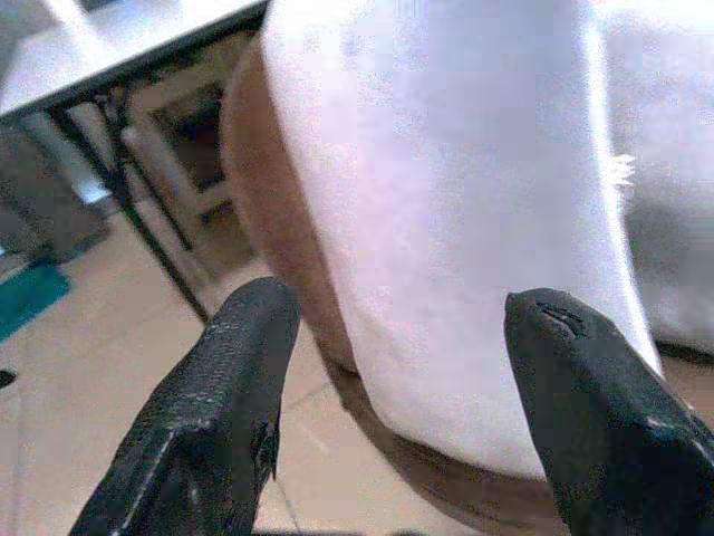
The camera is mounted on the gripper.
Question: How far away from the viewer does the spot at pixel (230, 153) sit?
A. 12.5 centimeters
B. 25.9 centimeters
C. 111.5 centimeters
D. 53.8 centimeters
Answer: D. 53.8 centimeters

Question: Please compute the straight-line distance between the spot at pixel (560, 328) and the spot at pixel (208, 331).
A. 5.9 centimeters
B. 10.6 centimeters
Answer: A. 5.9 centimeters

Question: I want to know how far the spot at pixel (560, 328) is from the camera.
A. 7.8 centimeters
B. 17.0 centimeters
Answer: A. 7.8 centimeters

